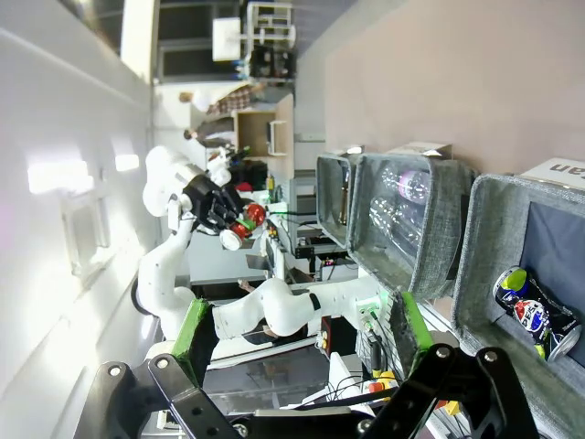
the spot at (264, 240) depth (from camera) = 299.5 cm
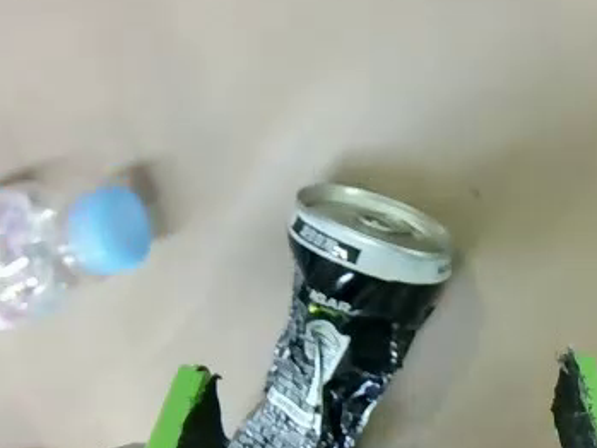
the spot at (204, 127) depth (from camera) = 23.9 cm
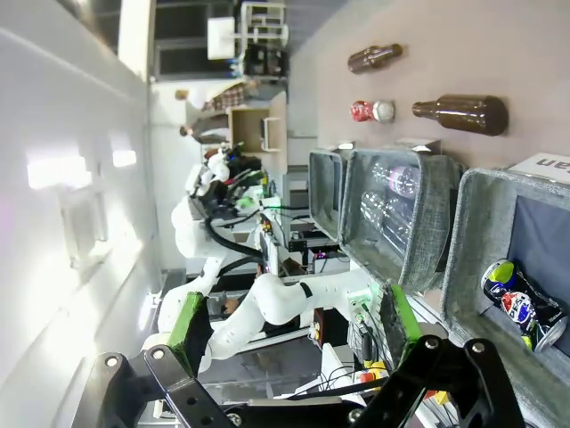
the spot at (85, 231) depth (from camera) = 264.0 cm
